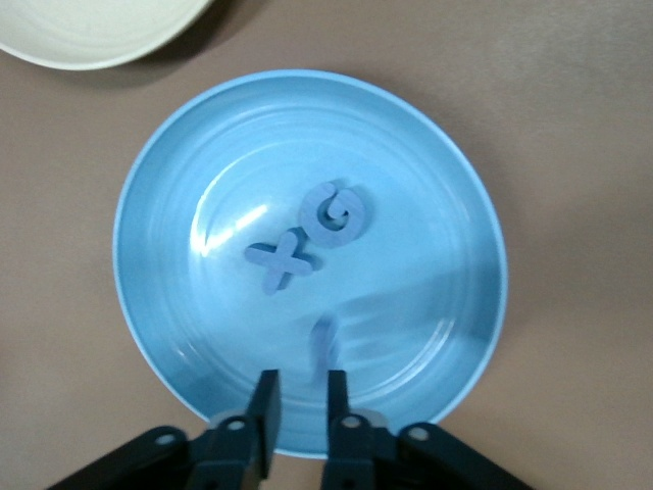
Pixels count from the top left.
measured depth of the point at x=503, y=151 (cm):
18.6
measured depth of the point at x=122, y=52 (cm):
18.9
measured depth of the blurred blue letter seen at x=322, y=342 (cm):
21.7
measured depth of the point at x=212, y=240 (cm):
21.9
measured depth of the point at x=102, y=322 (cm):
25.6
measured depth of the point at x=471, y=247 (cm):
18.2
